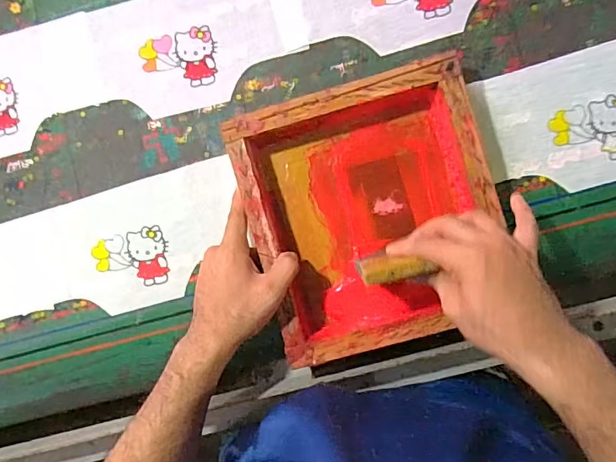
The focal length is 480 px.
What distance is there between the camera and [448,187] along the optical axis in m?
0.505

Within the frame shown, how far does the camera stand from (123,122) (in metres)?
0.542

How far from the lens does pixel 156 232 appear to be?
538mm

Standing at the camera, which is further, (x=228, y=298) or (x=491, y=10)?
(x=491, y=10)

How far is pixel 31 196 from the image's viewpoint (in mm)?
556

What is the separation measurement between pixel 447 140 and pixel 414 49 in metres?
0.108

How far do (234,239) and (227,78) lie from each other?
190 mm

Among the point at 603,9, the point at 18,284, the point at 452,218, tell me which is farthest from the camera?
the point at 18,284

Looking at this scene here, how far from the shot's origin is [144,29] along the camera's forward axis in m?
0.541

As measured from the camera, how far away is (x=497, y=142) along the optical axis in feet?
1.650

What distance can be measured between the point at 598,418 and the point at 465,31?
389 mm

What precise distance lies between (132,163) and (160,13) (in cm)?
17.4

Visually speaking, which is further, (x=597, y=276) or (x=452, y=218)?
(x=597, y=276)

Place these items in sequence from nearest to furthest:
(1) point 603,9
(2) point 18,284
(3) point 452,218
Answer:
1. (3) point 452,218
2. (1) point 603,9
3. (2) point 18,284

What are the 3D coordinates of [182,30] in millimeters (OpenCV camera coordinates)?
(-142, -226, 539)

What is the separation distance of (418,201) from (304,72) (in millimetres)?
189

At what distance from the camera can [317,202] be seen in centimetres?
52.0

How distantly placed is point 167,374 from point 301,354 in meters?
0.129

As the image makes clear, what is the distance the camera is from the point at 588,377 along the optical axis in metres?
0.335

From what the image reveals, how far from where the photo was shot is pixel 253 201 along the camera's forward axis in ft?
1.588

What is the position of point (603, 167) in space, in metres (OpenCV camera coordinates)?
(0.307, -0.066, 0.496)

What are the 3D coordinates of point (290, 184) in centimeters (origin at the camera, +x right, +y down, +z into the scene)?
(-1.9, -5.0, 52.0)

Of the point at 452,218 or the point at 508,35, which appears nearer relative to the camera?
the point at 452,218
